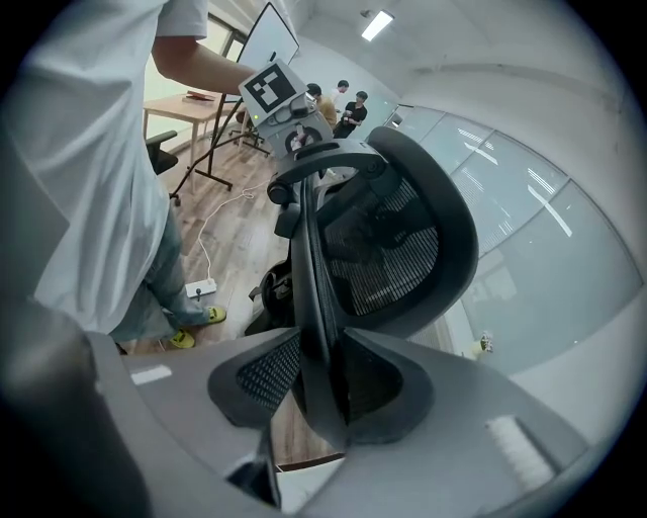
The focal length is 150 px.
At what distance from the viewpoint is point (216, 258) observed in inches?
39.00

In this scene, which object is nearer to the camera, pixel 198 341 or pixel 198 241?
pixel 198 341

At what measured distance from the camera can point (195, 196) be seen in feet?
3.736

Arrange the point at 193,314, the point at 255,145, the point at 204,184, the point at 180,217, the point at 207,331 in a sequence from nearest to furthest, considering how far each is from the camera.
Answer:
the point at 193,314, the point at 207,331, the point at 180,217, the point at 204,184, the point at 255,145

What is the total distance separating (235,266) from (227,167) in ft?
4.537

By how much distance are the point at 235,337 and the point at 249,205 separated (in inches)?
46.93

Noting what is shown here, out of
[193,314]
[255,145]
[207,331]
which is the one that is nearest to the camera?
[193,314]

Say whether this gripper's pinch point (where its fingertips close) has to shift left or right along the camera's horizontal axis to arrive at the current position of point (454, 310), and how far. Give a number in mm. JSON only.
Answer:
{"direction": "right", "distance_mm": 1004}

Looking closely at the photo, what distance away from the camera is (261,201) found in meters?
1.533

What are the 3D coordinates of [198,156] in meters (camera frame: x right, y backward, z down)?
(-1.614, -1.471, -1.312)

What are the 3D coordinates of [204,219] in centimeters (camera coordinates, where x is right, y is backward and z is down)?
(-98.3, -108.8, -31.2)

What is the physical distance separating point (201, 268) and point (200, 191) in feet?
2.777

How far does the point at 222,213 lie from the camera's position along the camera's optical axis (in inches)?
47.55

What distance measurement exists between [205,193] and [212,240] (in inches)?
22.79

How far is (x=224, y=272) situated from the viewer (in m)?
0.975

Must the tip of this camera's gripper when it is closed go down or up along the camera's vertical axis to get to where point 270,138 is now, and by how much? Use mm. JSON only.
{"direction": "up", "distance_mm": 251}

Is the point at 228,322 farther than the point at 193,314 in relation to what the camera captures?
Yes

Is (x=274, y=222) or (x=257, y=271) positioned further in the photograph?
(x=274, y=222)

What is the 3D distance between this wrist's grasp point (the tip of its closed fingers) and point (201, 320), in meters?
0.927

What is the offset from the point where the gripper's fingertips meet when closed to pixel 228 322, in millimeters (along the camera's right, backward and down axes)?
(-572, -723, 360)

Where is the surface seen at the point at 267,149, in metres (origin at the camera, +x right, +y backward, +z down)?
(-0.927, -2.230, -1.830)

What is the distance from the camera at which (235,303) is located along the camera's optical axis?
91.2 cm

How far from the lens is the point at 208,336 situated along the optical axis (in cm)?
72.2

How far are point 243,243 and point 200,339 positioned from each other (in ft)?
2.514

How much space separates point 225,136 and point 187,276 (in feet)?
8.324

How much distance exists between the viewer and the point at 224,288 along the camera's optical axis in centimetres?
91.9

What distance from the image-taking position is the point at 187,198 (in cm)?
108.2
